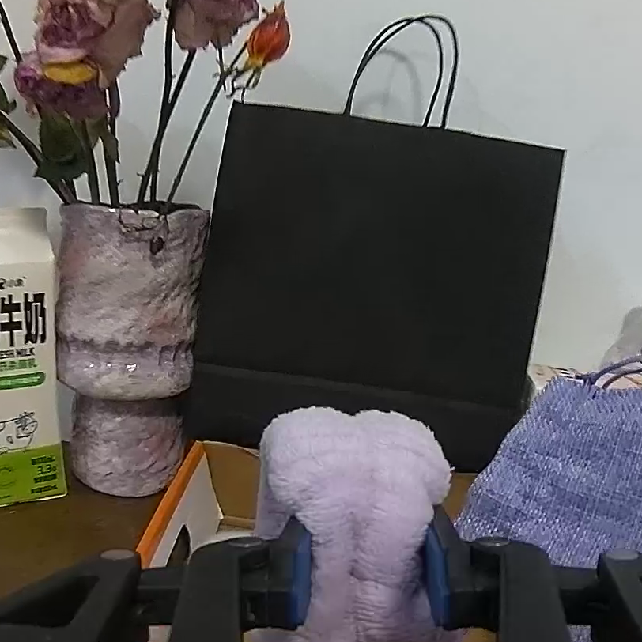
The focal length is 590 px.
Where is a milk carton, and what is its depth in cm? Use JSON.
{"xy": [11, 359], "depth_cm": 38.5}
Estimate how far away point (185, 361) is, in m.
0.453
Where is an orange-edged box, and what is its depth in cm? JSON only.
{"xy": [173, 517], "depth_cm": 34.2}
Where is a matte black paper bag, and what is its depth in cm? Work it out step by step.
Pixel: (383, 272)
Edge pixels: (204, 263), (538, 313)
Apparent size = √((538 − 204)² + (313 − 263)²) = 338 px
True size ≈ 25.1 cm
Depth = focal length × true size / apparent size = 590 × 25.1 / 338 = 43.8 cm
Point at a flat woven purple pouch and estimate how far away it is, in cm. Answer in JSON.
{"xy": [620, 485], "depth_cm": 16.8}
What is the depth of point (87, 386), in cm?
41.9
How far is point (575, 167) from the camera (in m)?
0.513
